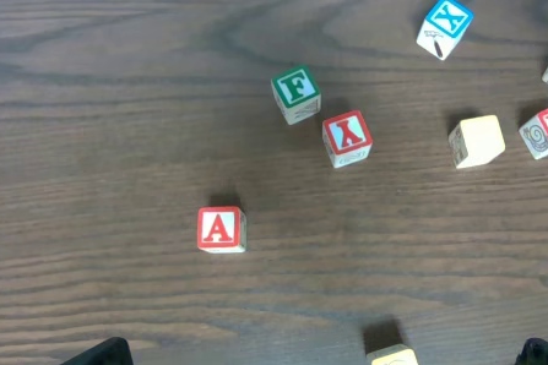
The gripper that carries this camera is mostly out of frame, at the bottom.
Where's the green-faced cube seen at (296, 87) relative to you, gripper frame, all three ways? Reply in plain English.
Reaching the green-faced cube seen at (296, 87) means the fingers travel 0.8 inches left, 1.2 inches up and 9.9 inches forward.
From the camera, how far is the red-lettered cube seen at (222, 230)? Reply in plain English.
The camera is separated from the red-lettered cube seen at (222, 230) by 11.3 inches.
What lateral offset separates the red-lettered cube seen at (222, 230) from the gripper's fingertips? Reply in plain English.
To line the gripper up with the red-lettered cube seen at (222, 230), it needs to move 2.8 inches left.
